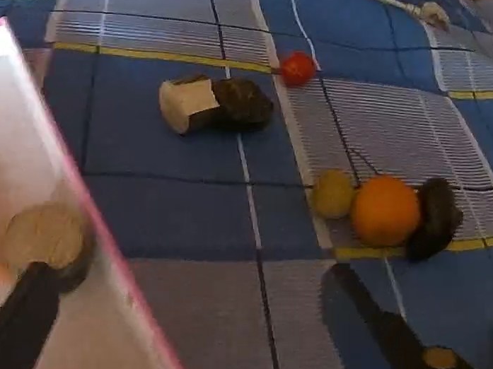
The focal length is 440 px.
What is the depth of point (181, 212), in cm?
23.3
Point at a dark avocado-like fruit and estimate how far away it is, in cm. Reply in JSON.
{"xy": [436, 220], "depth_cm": 21.0}
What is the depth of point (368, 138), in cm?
29.7
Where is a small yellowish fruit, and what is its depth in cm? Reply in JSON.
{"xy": [334, 194], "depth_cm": 23.5}
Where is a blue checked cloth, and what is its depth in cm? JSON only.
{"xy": [263, 323], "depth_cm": 19.7}
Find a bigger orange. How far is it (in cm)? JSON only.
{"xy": [387, 211], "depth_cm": 21.5}
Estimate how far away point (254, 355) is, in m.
0.185
